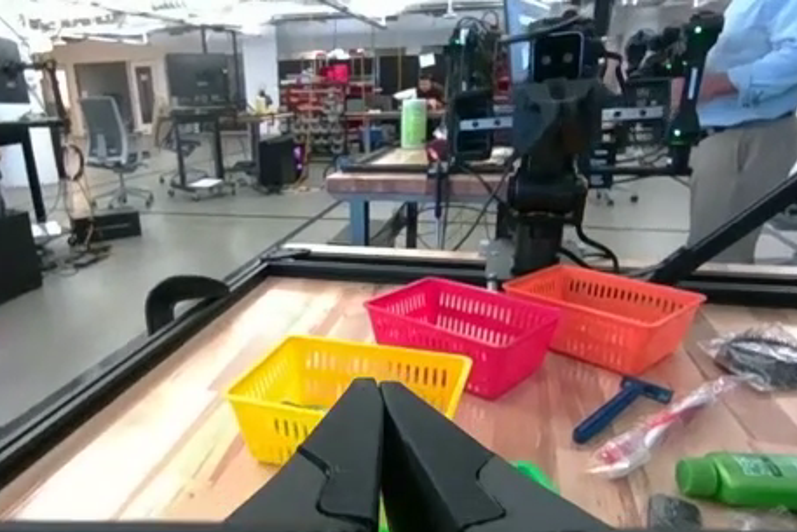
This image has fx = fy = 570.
The left/right displacement of the red basket located at <633, 334> relative to the tool tip is 250 mm right.
Measured at the fingertips, my distance to the yellow basket located at <290, 389> is 356 mm.
In camera coordinates, the red basket located at <633, 334> has a depth of 478 mm.
